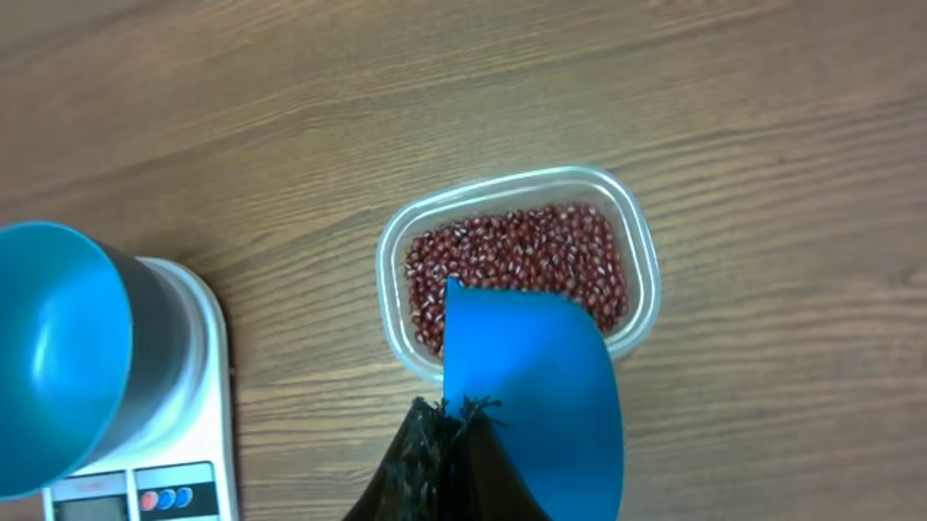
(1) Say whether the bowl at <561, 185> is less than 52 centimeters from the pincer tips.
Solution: yes
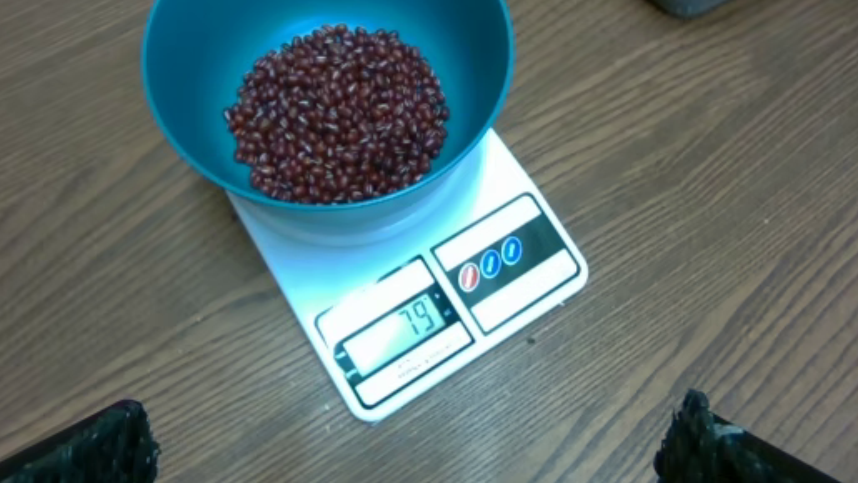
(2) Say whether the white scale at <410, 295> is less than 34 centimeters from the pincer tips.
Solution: yes
